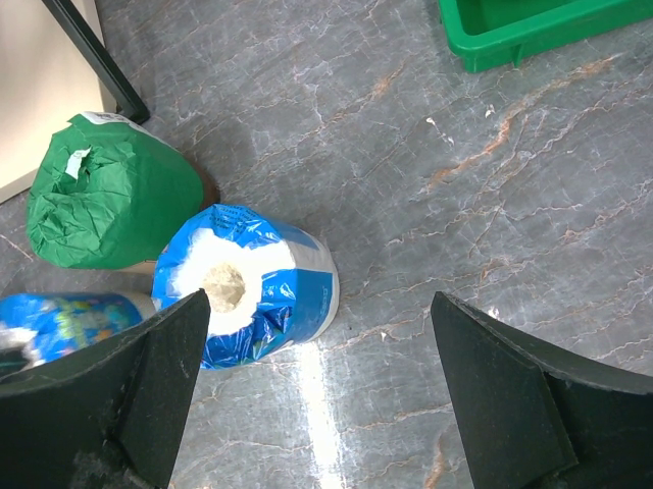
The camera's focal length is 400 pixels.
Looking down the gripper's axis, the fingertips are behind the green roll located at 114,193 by 5 in.
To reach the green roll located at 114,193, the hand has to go left.
